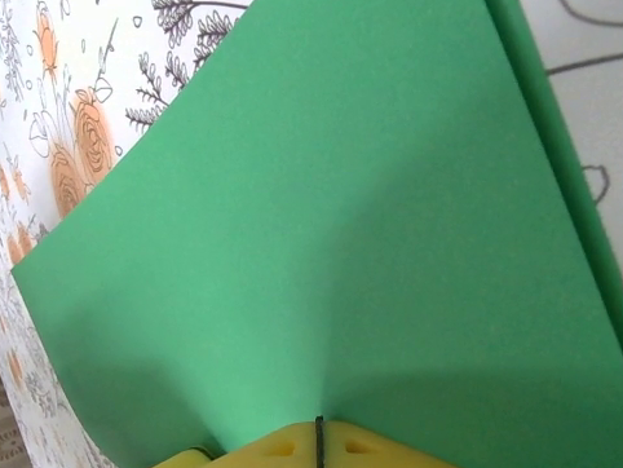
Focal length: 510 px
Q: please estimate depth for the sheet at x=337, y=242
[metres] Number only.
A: 0.078
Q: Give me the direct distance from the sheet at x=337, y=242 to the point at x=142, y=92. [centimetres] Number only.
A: 6.7
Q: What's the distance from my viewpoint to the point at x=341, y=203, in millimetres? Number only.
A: 75
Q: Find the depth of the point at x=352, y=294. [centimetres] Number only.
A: 7.8
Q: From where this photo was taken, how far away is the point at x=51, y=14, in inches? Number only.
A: 6.0
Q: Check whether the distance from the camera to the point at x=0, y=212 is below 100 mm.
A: No.
